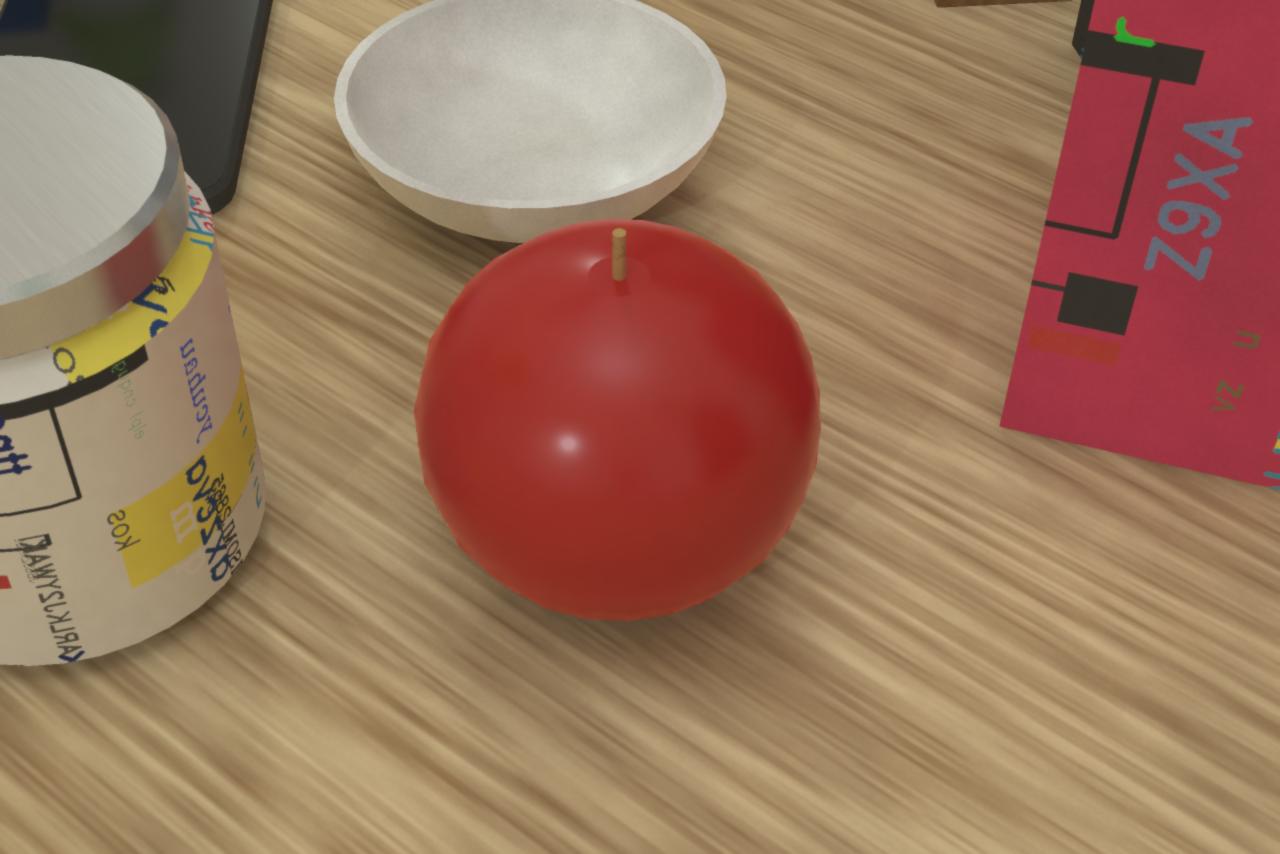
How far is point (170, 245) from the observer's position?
0.31 m

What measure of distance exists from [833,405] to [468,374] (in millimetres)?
114

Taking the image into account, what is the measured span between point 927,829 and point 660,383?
0.10 m

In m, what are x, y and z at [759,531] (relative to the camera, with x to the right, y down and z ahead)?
(0.022, 0.020, 0.328)

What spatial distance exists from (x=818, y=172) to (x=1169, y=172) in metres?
0.14

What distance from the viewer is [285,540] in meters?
0.37

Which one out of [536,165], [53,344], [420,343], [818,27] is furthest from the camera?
[818,27]

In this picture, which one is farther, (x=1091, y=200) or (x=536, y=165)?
(x=536, y=165)

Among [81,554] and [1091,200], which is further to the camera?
[1091,200]

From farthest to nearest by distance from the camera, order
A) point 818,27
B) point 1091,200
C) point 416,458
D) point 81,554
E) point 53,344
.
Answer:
point 818,27 → point 416,458 → point 1091,200 → point 81,554 → point 53,344

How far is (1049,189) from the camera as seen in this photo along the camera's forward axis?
0.46 meters

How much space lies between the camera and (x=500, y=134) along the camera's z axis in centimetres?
47.2

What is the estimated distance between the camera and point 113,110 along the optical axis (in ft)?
1.05

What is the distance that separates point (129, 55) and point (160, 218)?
207 mm

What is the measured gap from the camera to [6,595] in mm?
327

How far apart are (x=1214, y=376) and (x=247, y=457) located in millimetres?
204

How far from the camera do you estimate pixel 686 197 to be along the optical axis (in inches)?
18.10

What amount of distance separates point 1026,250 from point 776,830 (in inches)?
7.32

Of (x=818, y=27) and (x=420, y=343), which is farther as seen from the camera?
(x=818, y=27)

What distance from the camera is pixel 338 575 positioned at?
367 millimetres

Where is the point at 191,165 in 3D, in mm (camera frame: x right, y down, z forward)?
(-117, -68, 453)

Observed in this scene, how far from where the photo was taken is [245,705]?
34.3 cm

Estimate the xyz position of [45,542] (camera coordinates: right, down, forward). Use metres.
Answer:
(-0.109, 0.021, 0.319)
